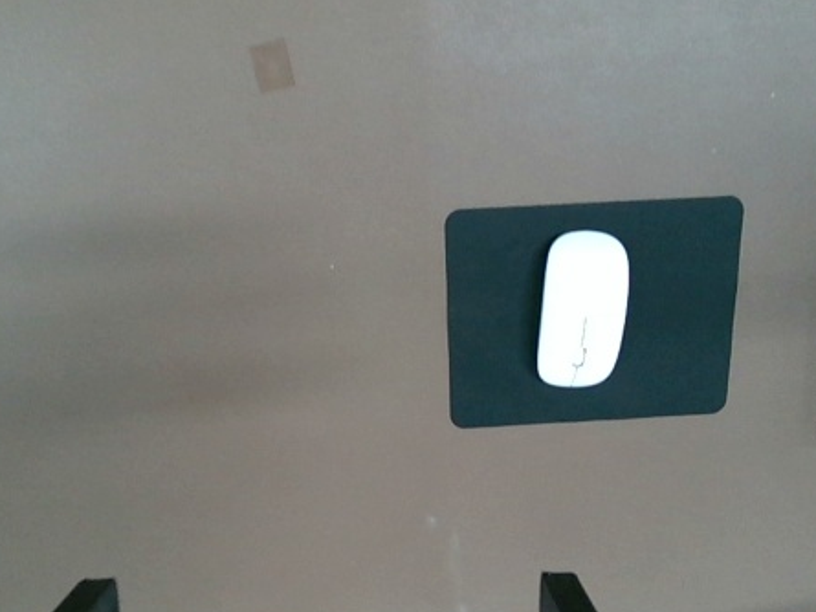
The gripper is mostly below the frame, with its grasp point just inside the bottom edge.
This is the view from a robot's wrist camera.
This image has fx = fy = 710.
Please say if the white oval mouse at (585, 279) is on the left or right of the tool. right
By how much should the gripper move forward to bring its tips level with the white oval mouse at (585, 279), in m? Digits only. 0.33
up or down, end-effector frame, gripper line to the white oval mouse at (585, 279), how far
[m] 0.06 up
